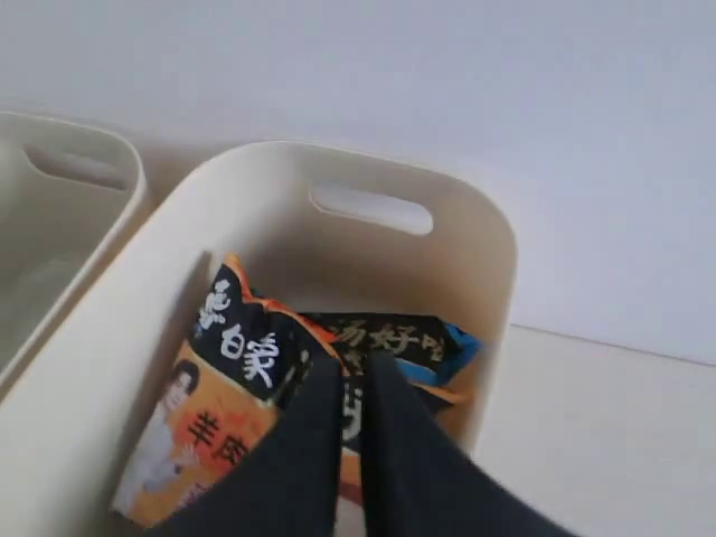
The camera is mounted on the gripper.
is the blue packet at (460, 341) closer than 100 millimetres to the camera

No.

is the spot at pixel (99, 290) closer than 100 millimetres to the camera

No.

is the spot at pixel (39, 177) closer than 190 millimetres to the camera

No.

